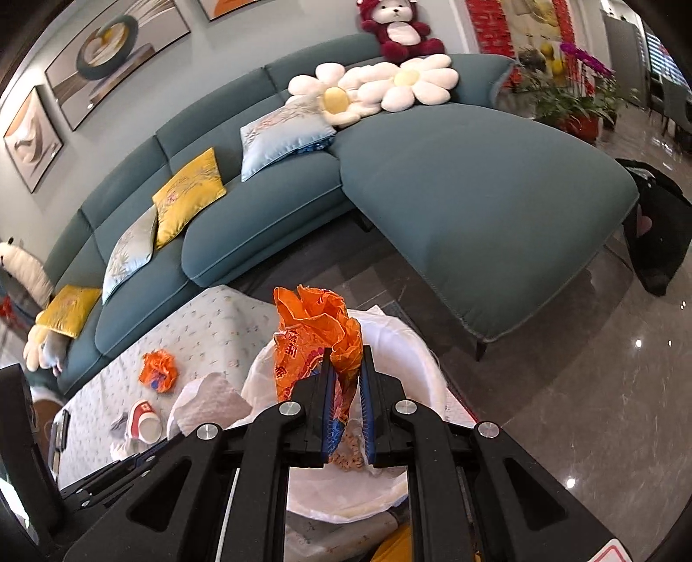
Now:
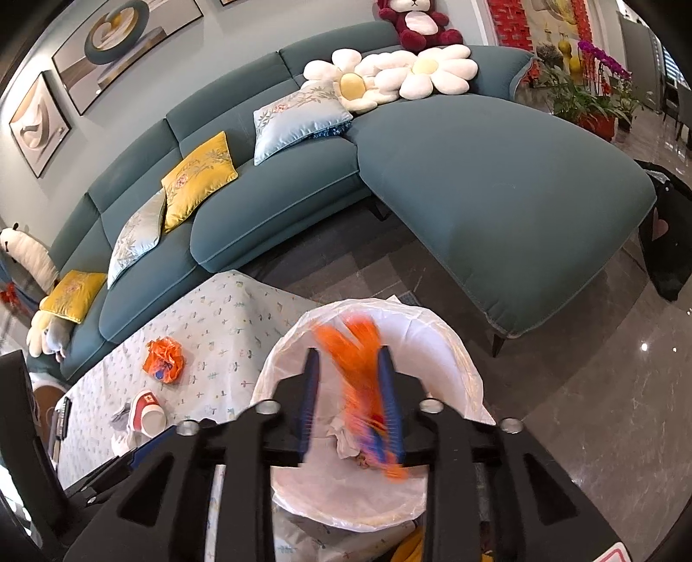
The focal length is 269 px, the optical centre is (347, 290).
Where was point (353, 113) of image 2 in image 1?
[336, 128]
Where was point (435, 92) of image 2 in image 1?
[416, 103]
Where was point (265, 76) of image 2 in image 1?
[251, 92]
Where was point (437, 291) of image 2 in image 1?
[421, 299]
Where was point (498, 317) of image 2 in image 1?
[473, 323]
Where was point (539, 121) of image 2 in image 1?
[518, 127]
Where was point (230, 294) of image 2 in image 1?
[219, 308]
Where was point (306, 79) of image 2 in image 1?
[291, 94]
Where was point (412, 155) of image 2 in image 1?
[391, 169]
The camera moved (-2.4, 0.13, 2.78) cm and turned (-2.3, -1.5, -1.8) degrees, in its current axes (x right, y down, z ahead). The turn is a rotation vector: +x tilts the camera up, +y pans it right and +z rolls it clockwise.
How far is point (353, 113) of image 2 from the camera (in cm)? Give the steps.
In image 1: (336, 128)
Lens distortion: too large to triangulate
Depth ≈ 103.3 cm
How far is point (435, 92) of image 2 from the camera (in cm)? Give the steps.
In image 1: (416, 103)
Lens distortion: too large to triangulate
Depth ≈ 91.1 cm
